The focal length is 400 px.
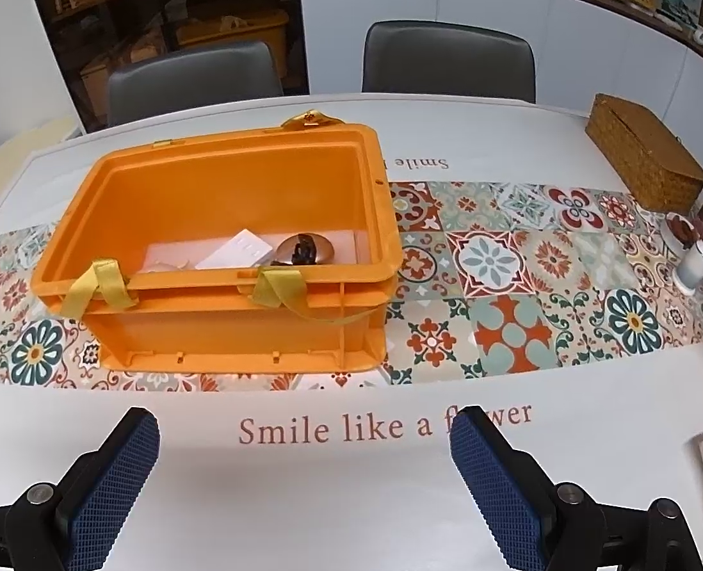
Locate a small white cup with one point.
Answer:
(694, 263)

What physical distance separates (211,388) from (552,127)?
0.765 metres

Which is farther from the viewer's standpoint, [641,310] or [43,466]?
[641,310]

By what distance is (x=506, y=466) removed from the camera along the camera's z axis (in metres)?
0.085

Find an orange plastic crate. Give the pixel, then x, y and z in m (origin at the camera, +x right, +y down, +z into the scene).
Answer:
(235,330), at (-0.098, 0.038, 0.323)

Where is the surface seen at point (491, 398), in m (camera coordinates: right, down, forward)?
(0.136, 0.106, 0.352)

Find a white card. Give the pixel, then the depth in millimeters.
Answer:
(242, 248), 422 millimeters

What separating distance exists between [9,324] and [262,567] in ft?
1.493

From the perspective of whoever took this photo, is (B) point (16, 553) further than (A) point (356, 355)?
No

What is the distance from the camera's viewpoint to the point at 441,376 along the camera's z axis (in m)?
0.367

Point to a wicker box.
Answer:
[645,160]

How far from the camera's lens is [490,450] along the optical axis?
91 millimetres

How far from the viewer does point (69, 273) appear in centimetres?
28.4

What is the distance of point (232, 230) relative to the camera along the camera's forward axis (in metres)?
0.445

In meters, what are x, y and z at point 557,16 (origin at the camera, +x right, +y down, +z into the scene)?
(0.707, -0.880, 0.947)

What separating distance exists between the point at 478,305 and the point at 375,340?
0.132 meters

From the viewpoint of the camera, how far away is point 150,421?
0.334 feet

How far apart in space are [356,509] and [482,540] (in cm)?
11.4

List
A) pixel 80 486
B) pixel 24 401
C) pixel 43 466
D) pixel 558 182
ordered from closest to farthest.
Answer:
pixel 80 486, pixel 43 466, pixel 24 401, pixel 558 182

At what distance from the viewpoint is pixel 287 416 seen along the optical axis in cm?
34.0

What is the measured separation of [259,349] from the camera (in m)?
0.351
